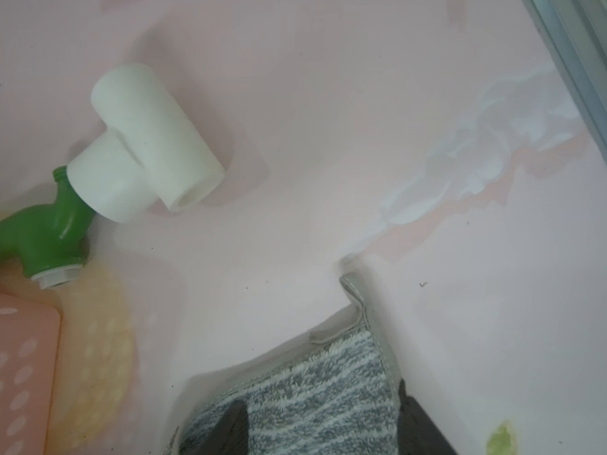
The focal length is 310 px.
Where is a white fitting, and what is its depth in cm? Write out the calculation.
Position in the image: (149, 159)
Opposite edges: (77, 192), (184, 113)
Span in the image = √((184 - 77)² + (192 - 113)²) = 133 px
Physical span ≈ 6.2 cm
Depth = focal length · physical span / span in the image = 310 · 6.2 / 133 = 14.5 cm
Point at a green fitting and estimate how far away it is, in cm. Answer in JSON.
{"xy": [40, 235], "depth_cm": 16.7}
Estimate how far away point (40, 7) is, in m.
0.180
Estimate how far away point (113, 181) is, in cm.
14.6
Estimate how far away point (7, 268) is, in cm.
19.4
